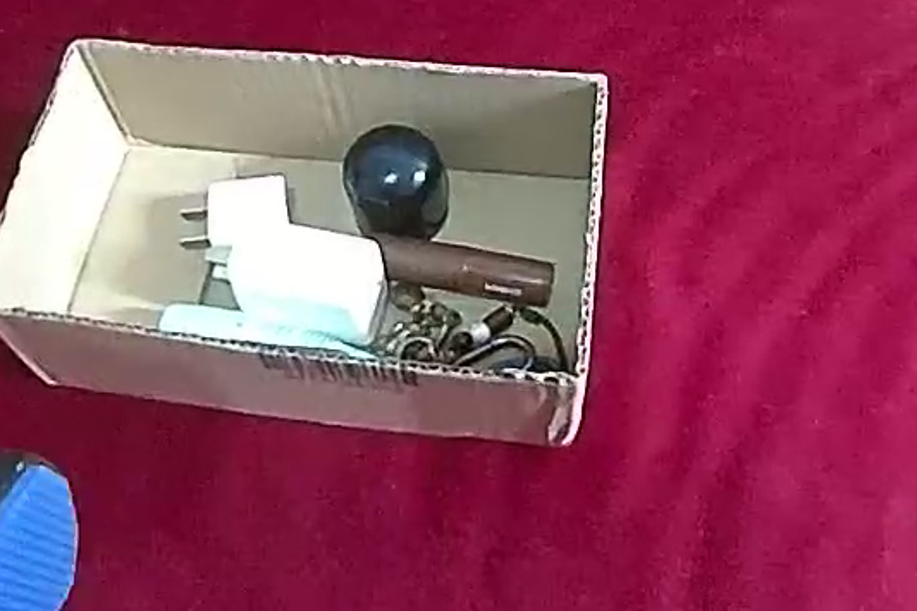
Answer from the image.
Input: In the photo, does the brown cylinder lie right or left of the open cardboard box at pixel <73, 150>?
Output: Right.
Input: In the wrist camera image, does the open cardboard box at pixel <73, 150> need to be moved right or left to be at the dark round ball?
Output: Right.
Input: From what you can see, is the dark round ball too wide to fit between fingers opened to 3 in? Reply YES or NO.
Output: NO.
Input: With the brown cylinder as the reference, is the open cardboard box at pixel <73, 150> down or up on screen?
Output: Up.
